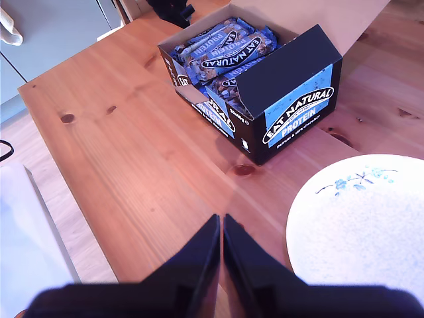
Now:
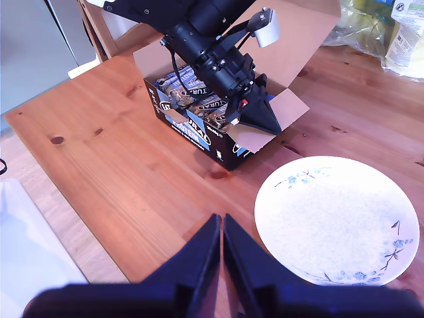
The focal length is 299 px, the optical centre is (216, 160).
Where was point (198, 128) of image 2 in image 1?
[220, 111]
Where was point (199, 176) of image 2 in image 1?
[221, 170]
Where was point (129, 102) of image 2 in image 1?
[147, 74]
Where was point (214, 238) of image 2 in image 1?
on the gripper
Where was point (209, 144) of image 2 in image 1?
[233, 130]
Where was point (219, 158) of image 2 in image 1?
[245, 148]
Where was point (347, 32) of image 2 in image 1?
out of view
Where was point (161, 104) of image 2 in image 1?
[179, 78]
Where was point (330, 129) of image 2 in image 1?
[396, 113]
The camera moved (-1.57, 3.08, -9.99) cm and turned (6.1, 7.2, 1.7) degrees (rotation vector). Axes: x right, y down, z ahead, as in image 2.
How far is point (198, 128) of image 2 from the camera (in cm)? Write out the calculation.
In image 1: (220, 111)
Lens distortion: small
Corrected for the turn = (220, 111) rotated by (-6.1, -7.2, -1.7) degrees = (181, 144)
Disparity in x = 181 - 198 = -17 px
Pixels from centre = 181 - 216 = -35 px
Depth = (focal length * move right - pixels from centre * move ahead) / disparity = (299 * (-1.57) - (-35) * (-9.99)) / (-17) = (-469.43 - 349.65) / (-17) = -819.08 / (-17) = 48.2 cm
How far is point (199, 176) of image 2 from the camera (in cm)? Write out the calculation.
In image 1: (221, 170)
Lens distortion: small
Corrected for the turn = (221, 170) rotated by (-6.1, -7.2, -1.7) degrees = (184, 203)
Disparity in y = 203 - 176 = 27 px
Pixels from centre = 203 - 160 = 43 px
Depth = (focal length * move down - pixels from centre * move ahead) / disparity = (299 * 3.08 - 43 * (-9.99)) / 27 = (920.92 - (-429.57)) / 27 = 1350.49 / 27 = 50.0 cm
